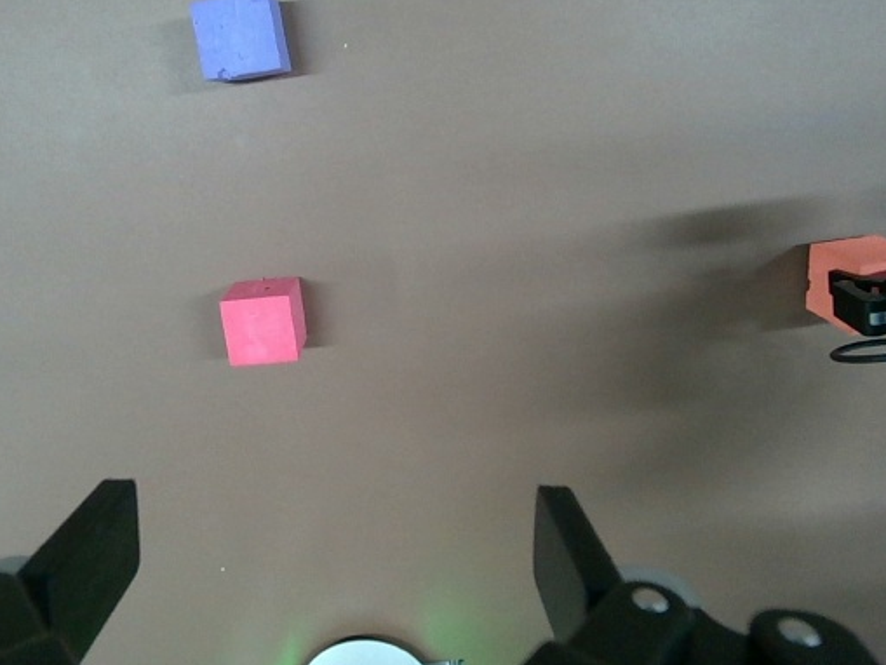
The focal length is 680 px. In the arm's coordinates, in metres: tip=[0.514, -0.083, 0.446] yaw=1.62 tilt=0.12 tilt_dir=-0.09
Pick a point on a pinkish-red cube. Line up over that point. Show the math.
Pinkish-red cube: pixel (263, 312)
Where the gripper would land: (376, 235)
Offset right in the image ≈ -0.094 m
Offset up in the image ≈ -0.054 m
Image right, in the arm's axes = (cos(yaw), sin(yaw)) = (cos(1.62), sin(1.62)) = (-0.049, 0.999)
Image up, in the arm's axes = (-sin(yaw), cos(yaw)) = (-0.999, -0.049)
Move = offset right × image right + offset up × image up = -0.094 × (-0.049, 0.999) + (-0.054) × (-0.999, -0.049) = (0.059, -0.091) m
Target = tip + move = (0.514, -0.083) + (0.059, -0.091) = (0.573, -0.174) m
Distance to move = √(0.059² + (-0.091)²) = 0.108 m
Lined up before moving (within 0.02 m)? 0.108 ≥ 0.02, so no
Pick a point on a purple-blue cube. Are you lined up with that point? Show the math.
Purple-blue cube: pixel (241, 33)
Where the gripper would land: (376, 235)
Offset right in the image ≈ -0.099 m
Offset up in the image ≈ 0.167 m
Image right, in the arm's axes = (cos(yaw), sin(yaw)) = (cos(1.62), sin(1.62)) = (-0.049, 0.999)
Image up, in the arm's axes = (-sin(yaw), cos(yaw)) = (-0.999, -0.049)
Move = offset right × image right + offset up × image up = -0.099 × (-0.049, 0.999) + 0.167 × (-0.999, -0.049) = (-0.162, -0.107) m
Target = tip + move = (0.514, -0.083) + (-0.162, -0.107) = (0.352, -0.190) m
Distance to move = √((-0.162)² + (-0.107)²) = 0.194 m
Lined up (within 0.02 m)? 0.194 ≥ 0.02, so no
